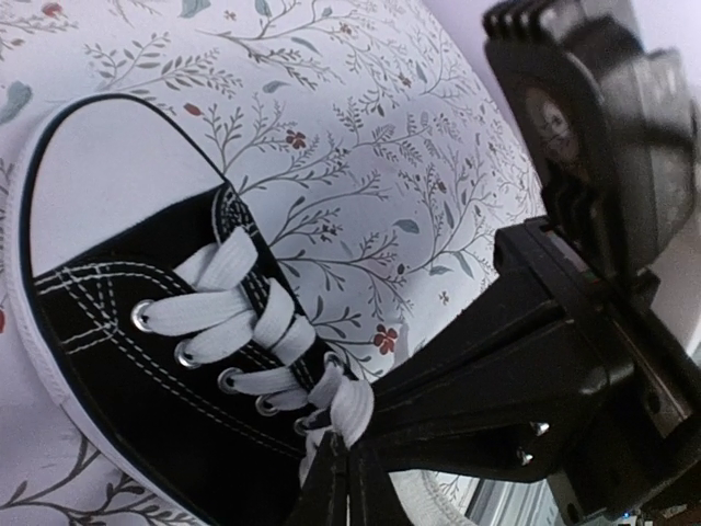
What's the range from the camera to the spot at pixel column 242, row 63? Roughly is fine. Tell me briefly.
Approximately 20 cm.
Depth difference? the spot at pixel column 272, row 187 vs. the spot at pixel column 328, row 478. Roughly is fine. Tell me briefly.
The spot at pixel column 272, row 187 is 11 cm farther back.
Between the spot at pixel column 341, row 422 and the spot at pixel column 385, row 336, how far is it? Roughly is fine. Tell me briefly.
Somewhere around 11 cm.
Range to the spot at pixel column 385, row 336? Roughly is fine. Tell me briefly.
I'd estimate 20 cm.
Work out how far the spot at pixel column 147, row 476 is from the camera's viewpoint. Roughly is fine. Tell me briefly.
Depth: 8 cm.
